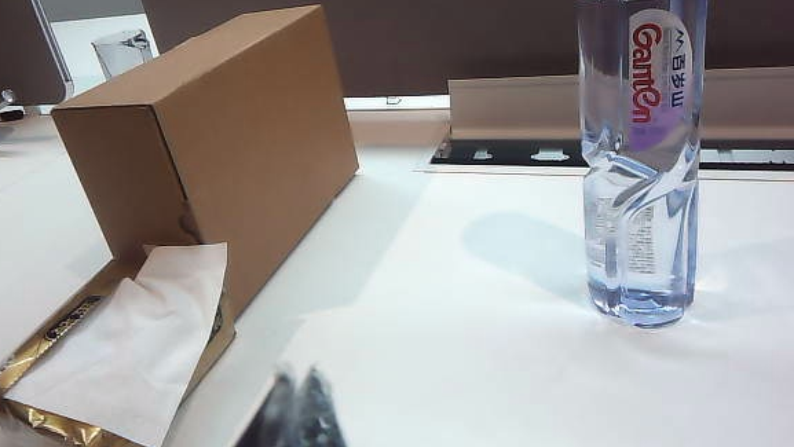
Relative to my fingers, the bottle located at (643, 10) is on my right.
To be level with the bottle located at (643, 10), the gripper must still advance 23.0 cm.
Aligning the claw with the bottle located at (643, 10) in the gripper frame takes 13.9 cm right and 2.4 cm down.
